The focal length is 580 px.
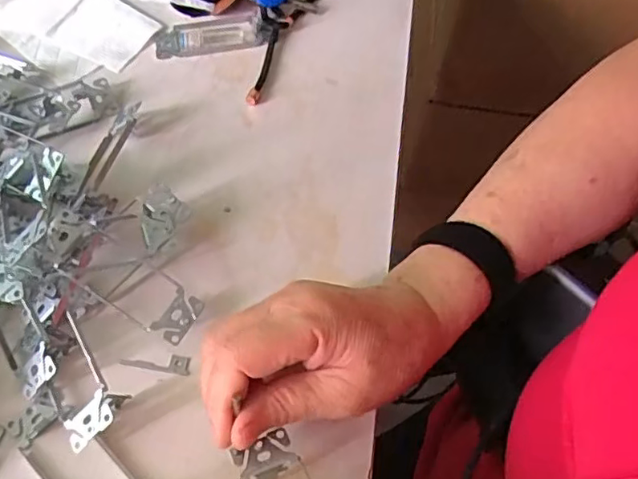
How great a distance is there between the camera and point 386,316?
0.987 ft

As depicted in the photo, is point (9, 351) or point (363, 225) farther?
point (363, 225)

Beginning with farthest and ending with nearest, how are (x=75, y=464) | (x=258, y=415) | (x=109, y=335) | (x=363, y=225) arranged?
1. (x=363, y=225)
2. (x=109, y=335)
3. (x=75, y=464)
4. (x=258, y=415)

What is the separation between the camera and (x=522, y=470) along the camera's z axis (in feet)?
1.133

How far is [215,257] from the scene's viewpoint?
393mm

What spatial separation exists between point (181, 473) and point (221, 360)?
8.9cm

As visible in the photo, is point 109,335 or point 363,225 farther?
point 363,225

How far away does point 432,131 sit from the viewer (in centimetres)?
94.1

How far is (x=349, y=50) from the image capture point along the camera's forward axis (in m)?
0.525

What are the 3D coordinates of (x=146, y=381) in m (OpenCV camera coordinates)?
(-0.105, 0.087, 0.338)

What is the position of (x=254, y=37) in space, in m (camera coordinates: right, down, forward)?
(-0.058, -0.175, 0.519)

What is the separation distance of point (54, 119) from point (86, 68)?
0.246 ft

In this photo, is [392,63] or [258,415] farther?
[392,63]

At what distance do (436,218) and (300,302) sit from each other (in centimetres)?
76.1

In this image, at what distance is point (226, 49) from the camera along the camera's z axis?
50.6 cm

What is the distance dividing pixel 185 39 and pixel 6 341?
29.4 centimetres

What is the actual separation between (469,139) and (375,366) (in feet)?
2.363

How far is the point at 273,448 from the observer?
0.302 meters

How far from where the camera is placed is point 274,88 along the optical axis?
483 millimetres

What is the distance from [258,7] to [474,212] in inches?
11.38

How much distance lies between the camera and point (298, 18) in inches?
20.80

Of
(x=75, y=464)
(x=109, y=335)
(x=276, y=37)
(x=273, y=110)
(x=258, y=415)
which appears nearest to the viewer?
(x=258, y=415)

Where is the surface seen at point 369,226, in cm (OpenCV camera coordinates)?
(3.5, -0.8, 41.6)
